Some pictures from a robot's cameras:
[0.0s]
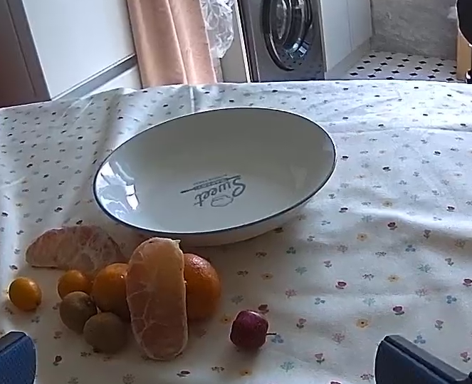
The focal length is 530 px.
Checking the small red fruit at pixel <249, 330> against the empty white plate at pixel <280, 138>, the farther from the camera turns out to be the empty white plate.
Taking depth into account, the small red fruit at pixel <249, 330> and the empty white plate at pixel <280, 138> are 23 centimetres apart.
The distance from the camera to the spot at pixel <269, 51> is 200 centimetres.
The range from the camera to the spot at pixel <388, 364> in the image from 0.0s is 12 centimetres.
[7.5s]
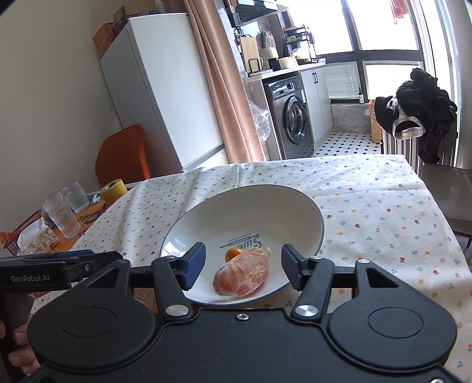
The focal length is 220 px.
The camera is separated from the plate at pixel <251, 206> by 33 centimetres.
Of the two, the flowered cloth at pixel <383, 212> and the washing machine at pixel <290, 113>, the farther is the washing machine.
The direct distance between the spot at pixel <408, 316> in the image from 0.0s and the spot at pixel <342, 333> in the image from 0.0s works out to 4 centimetres.
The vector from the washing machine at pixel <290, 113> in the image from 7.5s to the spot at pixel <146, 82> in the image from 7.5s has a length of 123 centimetres.
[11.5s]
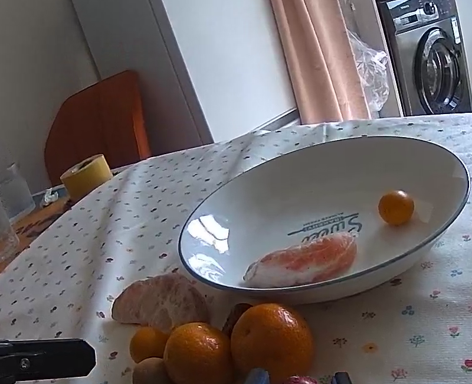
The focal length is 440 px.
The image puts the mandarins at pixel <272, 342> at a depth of 20 centimetres.
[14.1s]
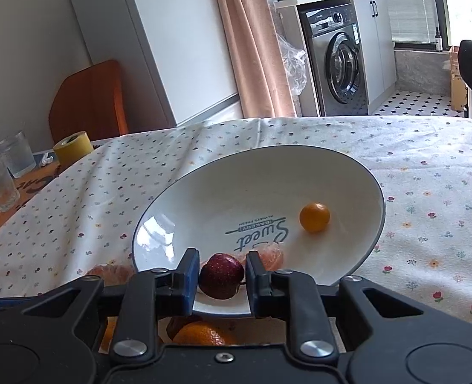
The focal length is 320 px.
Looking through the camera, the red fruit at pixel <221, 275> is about 12 centimetres away.
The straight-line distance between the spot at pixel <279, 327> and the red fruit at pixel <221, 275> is 10 centimetres.
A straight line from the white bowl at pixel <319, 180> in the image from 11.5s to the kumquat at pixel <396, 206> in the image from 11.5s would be 10 centimetres long.
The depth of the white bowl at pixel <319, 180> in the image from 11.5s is 37 centimetres.
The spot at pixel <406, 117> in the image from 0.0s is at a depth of 55 centimetres.
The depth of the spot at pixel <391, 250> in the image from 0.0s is 38 centimetres.
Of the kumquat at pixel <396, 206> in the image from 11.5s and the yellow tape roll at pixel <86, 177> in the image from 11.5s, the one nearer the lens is the kumquat.
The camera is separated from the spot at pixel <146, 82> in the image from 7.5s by 89 centimetres.
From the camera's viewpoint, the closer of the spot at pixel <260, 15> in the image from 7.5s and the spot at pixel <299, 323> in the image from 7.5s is the spot at pixel <299, 323> in the image from 7.5s.
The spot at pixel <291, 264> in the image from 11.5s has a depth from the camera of 26 centimetres.
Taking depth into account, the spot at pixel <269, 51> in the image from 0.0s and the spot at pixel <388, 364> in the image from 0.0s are 197 centimetres apart.
